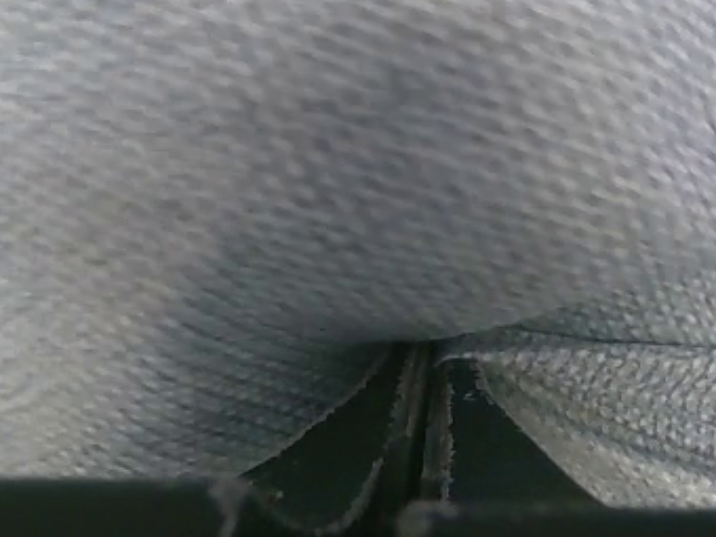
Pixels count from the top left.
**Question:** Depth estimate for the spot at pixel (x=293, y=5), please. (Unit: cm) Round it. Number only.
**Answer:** 9

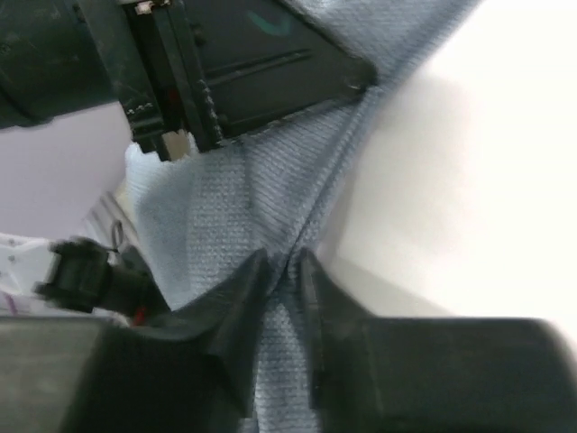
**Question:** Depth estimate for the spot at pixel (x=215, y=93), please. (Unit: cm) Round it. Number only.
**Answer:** 13

